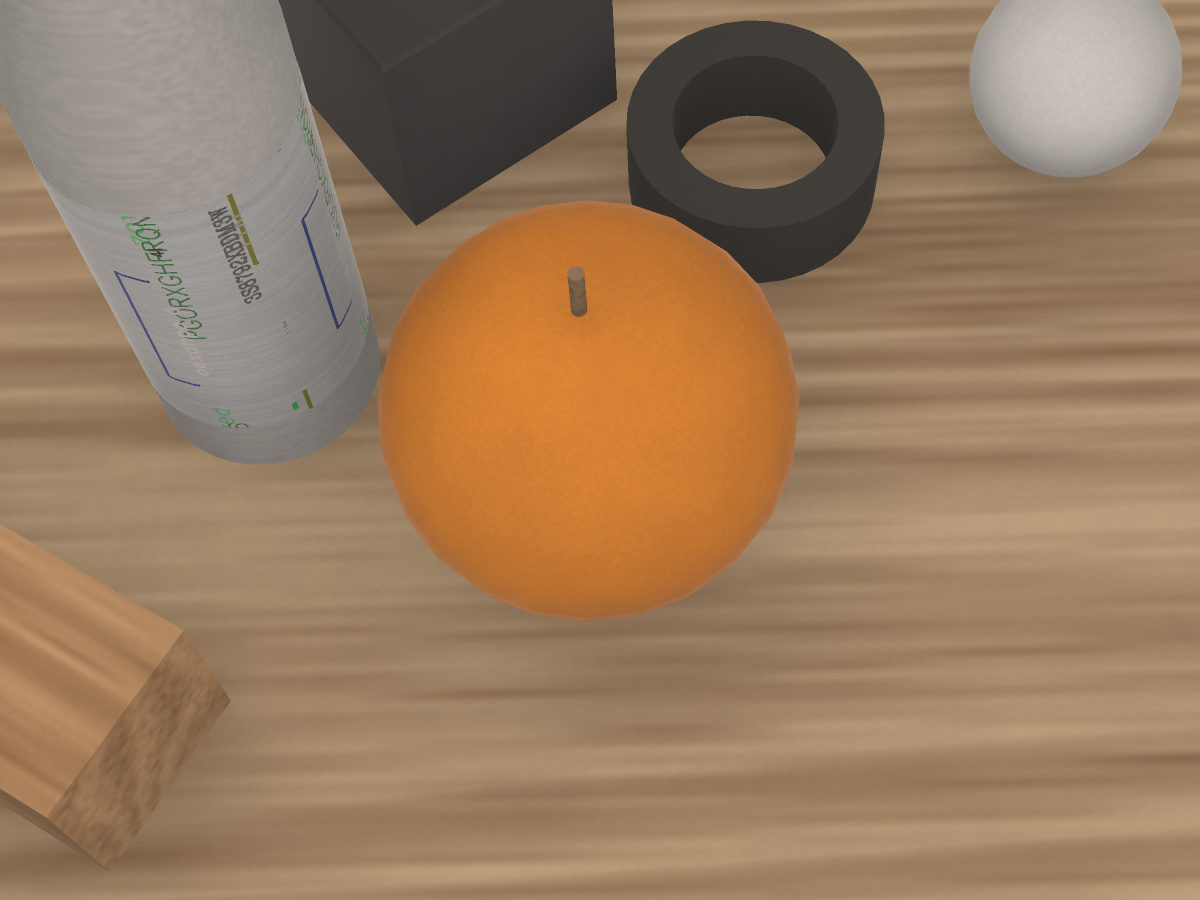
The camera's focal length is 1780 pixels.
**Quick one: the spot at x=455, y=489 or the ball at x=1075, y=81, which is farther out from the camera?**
the ball at x=1075, y=81

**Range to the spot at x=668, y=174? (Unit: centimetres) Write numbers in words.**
thirty-four centimetres

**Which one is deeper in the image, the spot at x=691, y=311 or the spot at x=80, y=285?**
the spot at x=80, y=285

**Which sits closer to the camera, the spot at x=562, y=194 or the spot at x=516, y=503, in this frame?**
the spot at x=516, y=503

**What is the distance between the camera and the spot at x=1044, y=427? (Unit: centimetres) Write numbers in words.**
thirty-three centimetres

